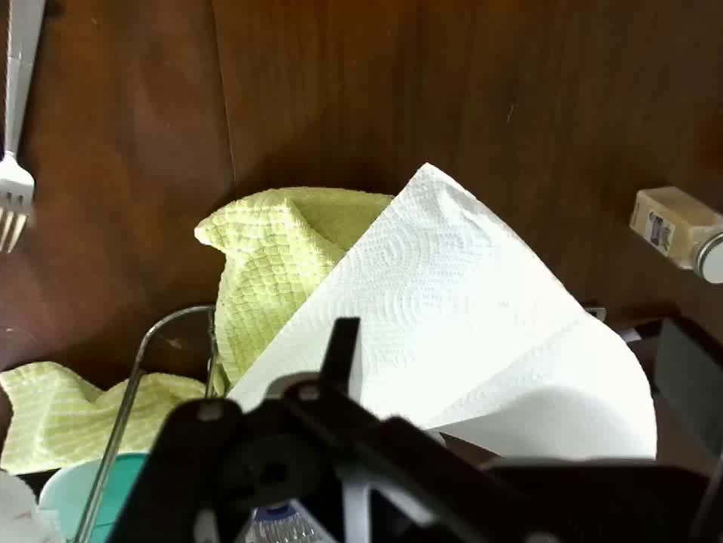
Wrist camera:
* **the surface at <7, 352> depth (centimeters):** 49
* **the surface at <157, 173> camera distance (centimeters):** 43
* **proximity winner the surface at <80, 418> vs the surface at <2, 200>:** surface at <2, 200>
